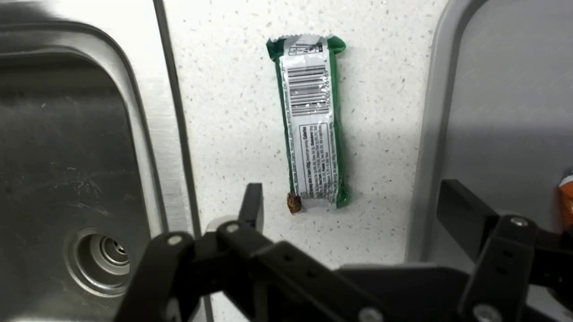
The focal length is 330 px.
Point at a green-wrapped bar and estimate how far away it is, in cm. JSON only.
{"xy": [311, 124], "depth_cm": 22.1}
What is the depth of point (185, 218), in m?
0.280
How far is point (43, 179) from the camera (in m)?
0.448
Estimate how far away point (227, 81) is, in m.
0.246
